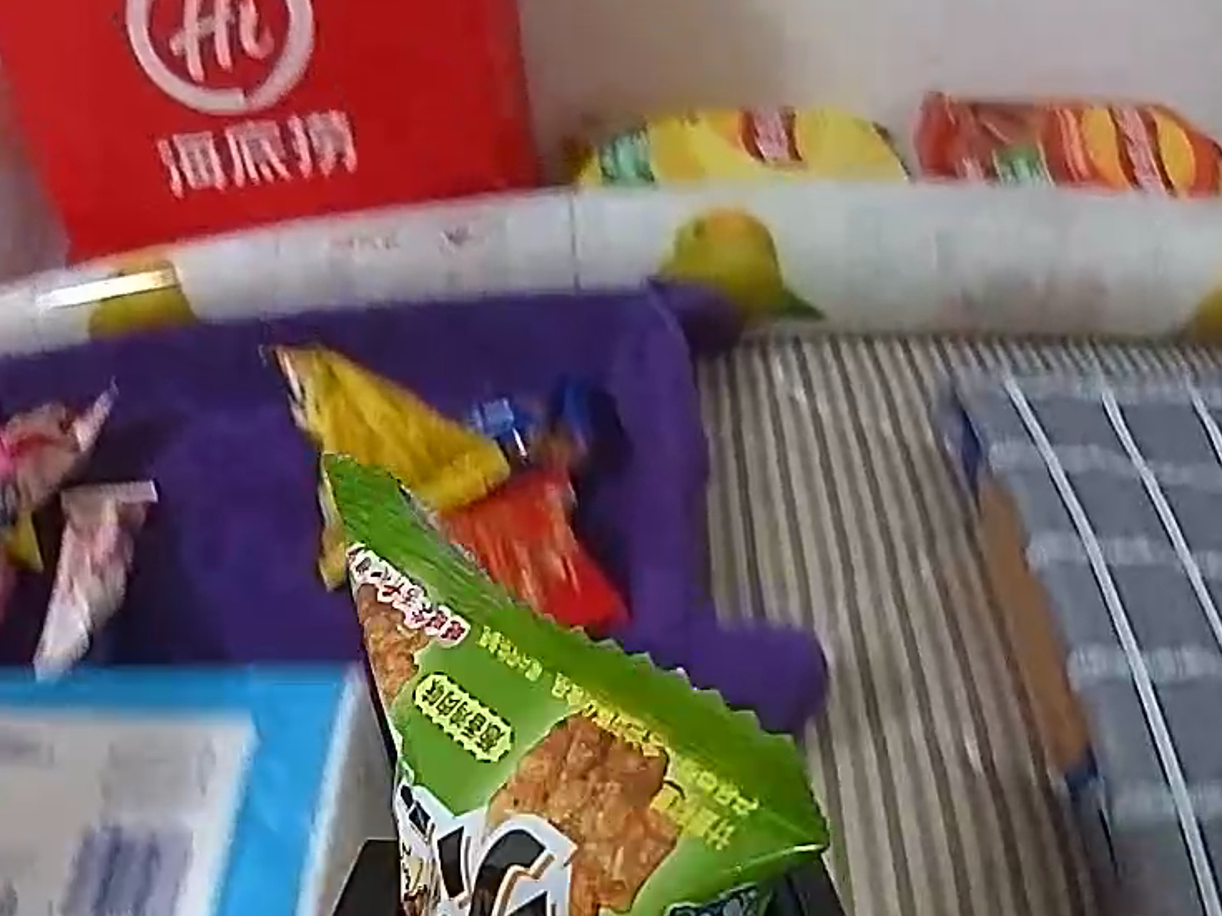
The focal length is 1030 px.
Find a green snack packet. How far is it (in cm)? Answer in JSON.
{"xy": [602, 827], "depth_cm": 8.5}
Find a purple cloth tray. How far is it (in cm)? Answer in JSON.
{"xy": [223, 586], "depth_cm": 34.1}
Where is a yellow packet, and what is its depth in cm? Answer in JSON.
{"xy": [353, 413], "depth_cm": 32.3}
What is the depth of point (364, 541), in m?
0.108
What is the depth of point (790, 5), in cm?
45.6
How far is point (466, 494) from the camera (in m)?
0.327
